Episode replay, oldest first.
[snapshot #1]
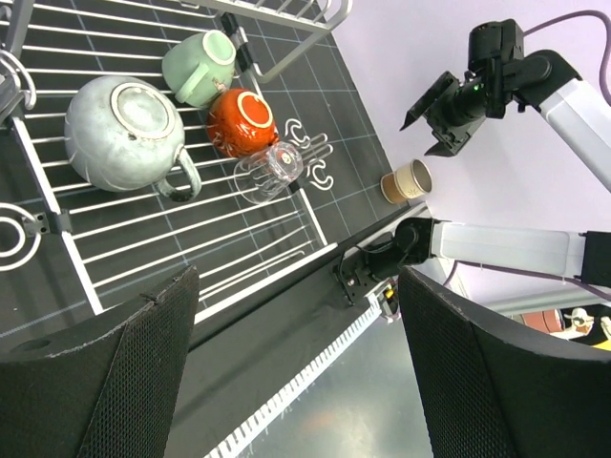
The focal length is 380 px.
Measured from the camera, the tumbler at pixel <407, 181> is 74.8 centimetres away.
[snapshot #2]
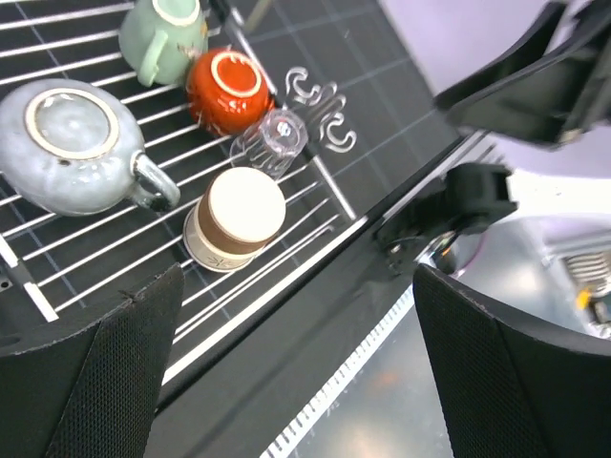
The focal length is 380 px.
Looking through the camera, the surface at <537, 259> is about 74.1 centimetres away.
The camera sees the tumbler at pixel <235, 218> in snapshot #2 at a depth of 29.2 centimetres.
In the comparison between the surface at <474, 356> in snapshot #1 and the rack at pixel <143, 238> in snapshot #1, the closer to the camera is the surface at <474, 356> in snapshot #1.
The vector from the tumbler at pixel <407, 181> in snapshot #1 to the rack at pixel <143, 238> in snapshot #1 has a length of 51.9 centimetres.
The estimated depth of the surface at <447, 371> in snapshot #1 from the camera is 10.2 centimetres.
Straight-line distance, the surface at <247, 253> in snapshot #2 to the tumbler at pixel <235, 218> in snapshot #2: 4.0 centimetres.
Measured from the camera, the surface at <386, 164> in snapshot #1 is 84.5 centimetres away.
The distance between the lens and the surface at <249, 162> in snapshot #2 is 38.3 centimetres.
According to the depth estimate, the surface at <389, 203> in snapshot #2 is 57.0 centimetres from the camera.
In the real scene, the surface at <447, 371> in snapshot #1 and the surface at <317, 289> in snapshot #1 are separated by 47.6 centimetres, point to point.
